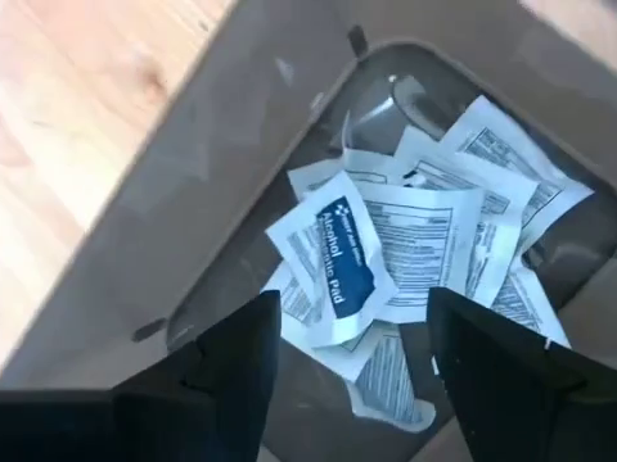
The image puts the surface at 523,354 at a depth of 67 mm.
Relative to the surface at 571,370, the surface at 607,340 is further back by 97 mm.
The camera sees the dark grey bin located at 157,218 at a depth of 184 mm.
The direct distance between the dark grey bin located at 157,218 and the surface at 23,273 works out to 76 mm.
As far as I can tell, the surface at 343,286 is 160 mm from the camera.
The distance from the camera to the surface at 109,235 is 189 mm.
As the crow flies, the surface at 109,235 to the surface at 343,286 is 109 mm.
